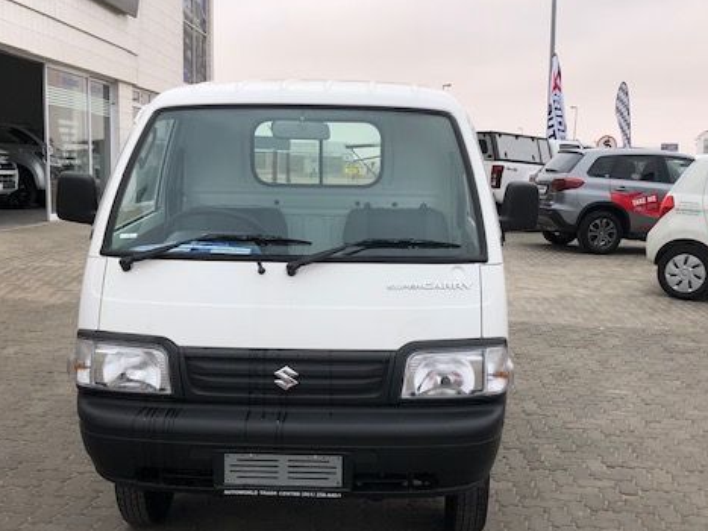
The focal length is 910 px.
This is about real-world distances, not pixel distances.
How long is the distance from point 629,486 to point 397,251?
203 centimetres

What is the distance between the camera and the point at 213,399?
10.9 feet

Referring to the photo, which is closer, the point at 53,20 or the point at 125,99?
the point at 53,20

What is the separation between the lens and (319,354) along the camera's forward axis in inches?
130

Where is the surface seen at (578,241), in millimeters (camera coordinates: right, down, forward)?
(3872, -403, 15759)

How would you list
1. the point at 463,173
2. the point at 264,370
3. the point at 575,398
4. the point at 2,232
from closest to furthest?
the point at 264,370 < the point at 463,173 < the point at 575,398 < the point at 2,232

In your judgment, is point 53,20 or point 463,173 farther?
point 53,20

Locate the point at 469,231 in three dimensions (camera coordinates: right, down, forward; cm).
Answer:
(47, -14, 370)

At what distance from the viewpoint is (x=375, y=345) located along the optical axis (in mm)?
3317

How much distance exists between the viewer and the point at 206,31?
31.7 m

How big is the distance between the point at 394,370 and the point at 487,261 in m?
0.62

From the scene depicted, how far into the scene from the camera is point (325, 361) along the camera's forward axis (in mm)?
3297

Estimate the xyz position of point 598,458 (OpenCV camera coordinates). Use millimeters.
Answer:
(1361, 1078, 5048)

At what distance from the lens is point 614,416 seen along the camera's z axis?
586cm

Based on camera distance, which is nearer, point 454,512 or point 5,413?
point 454,512

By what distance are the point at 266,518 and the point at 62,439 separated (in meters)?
1.69

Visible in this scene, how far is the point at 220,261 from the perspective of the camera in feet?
11.5

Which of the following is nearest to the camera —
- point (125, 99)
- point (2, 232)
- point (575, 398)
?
point (575, 398)

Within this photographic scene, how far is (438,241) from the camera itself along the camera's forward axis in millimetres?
3649

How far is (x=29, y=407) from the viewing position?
5.87 m

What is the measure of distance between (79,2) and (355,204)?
16.3 meters

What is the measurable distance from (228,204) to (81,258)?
31.7ft

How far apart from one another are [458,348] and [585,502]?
61.2 inches
